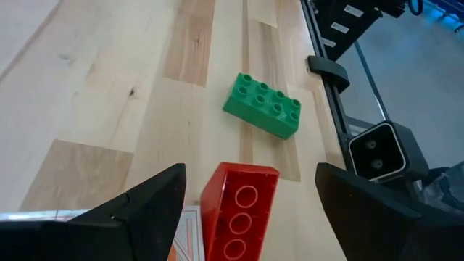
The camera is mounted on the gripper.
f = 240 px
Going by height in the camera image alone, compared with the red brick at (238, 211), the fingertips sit higher.
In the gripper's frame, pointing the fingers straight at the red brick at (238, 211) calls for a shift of 0.7 centimetres to the left and 2.8 centimetres down.
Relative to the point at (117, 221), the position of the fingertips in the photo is higher.
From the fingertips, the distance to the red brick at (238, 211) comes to 3.0 centimetres.
